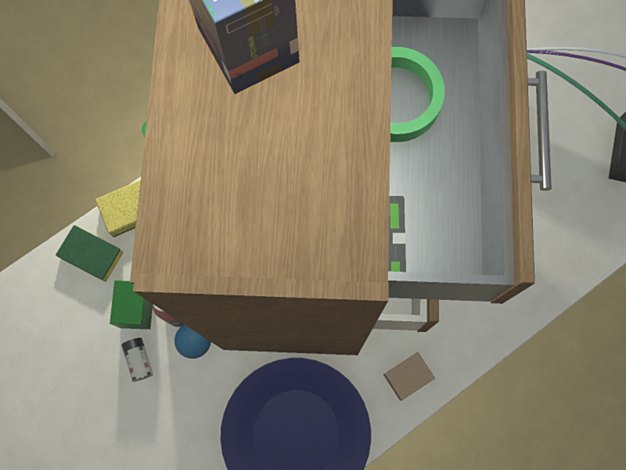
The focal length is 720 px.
- Please tell me the depth of the block at (129, 308) as seen from the camera.
- The estimated depth of the block at (129, 308) from the camera is 109.1 cm.
- dist the ball at (190, 343) to the box at (409, 376)?
- The real-world distance between the ball at (190, 343) and the box at (409, 376) is approximately 33.7 cm.
- How far are the spot at (114, 305) and the spot at (407, 272) from each other?
- distance from the spot at (114, 305) to the spot at (407, 272) is roughly 60.2 cm
- what depth is the plate at (296, 420) at
- The camera sees the plate at (296, 420) at a depth of 110.3 cm.
- At what distance from the camera does the ball at (190, 343) appear?
- The scene depth at the ball at (190, 343) is 108.2 cm.
